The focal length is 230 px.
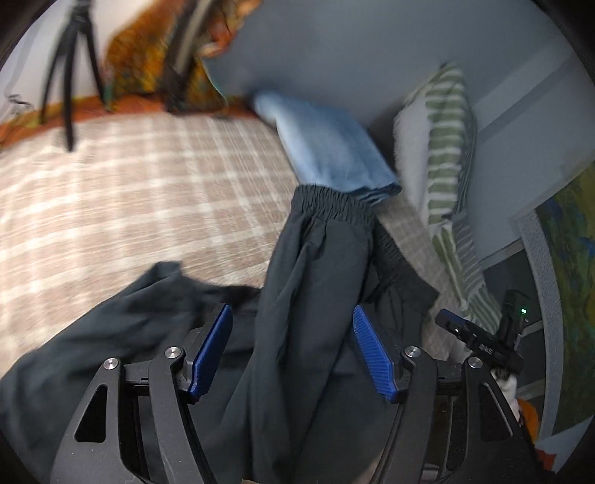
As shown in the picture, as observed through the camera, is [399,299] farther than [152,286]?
Yes

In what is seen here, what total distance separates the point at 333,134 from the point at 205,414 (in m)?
0.455

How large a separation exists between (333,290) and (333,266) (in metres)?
0.027

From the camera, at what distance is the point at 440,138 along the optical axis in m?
0.519

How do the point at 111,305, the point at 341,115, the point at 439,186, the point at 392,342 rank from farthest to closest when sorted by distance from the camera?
the point at 439,186, the point at 341,115, the point at 111,305, the point at 392,342

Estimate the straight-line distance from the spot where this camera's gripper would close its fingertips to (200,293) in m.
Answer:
0.077

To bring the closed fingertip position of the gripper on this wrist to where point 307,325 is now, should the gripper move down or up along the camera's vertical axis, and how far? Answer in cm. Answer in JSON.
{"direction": "down", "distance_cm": 3.2}

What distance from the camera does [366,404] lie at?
190 mm

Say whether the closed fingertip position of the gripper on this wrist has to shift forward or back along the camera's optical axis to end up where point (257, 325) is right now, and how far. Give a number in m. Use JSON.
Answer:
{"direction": "forward", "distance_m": 0.035}

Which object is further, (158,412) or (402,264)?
(402,264)

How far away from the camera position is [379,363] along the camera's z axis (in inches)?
2.87

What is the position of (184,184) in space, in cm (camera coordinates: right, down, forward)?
(-11.8, -6.7, 22.0)

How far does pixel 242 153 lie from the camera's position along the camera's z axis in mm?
293

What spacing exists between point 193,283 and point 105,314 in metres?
0.075

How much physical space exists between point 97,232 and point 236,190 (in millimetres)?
162

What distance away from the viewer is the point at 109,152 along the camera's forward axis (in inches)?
6.99

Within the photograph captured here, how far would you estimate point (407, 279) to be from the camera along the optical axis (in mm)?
307

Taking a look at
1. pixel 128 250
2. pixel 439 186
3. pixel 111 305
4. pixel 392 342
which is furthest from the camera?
pixel 439 186

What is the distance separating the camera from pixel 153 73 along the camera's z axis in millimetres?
208

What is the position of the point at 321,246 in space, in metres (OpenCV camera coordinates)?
(0.028, -0.001, 0.239)

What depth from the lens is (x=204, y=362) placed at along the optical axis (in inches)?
2.74

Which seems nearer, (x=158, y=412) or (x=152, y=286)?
(x=158, y=412)

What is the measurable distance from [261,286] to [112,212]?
6.45 inches

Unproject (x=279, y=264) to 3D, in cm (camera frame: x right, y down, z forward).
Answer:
(-1.3, 1.6, 20.3)

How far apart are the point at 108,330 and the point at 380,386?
161mm

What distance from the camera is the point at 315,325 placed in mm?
192

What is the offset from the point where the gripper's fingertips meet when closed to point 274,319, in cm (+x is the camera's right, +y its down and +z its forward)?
(-1.4, 2.0, 3.5)
